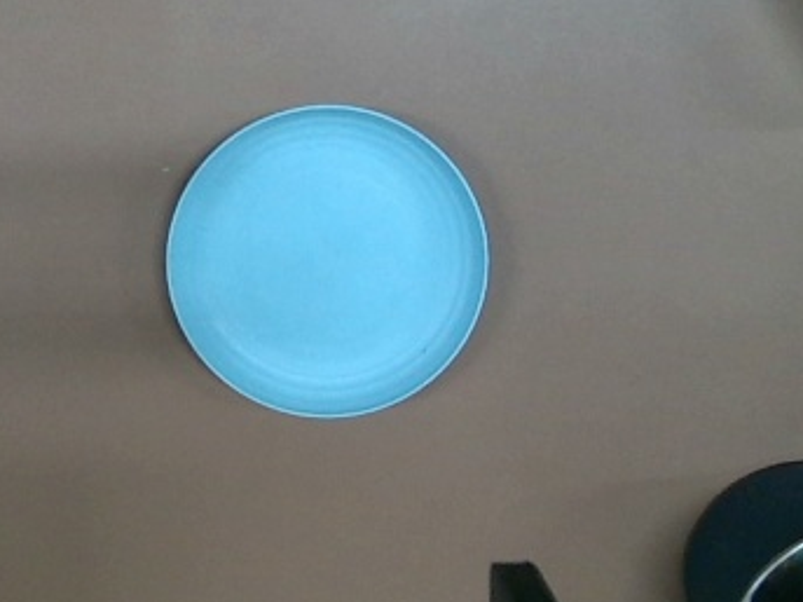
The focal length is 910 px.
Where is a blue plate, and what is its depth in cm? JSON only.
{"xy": [331, 242], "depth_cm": 57.5}
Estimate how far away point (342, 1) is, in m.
0.547
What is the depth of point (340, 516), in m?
0.619
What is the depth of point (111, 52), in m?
0.558
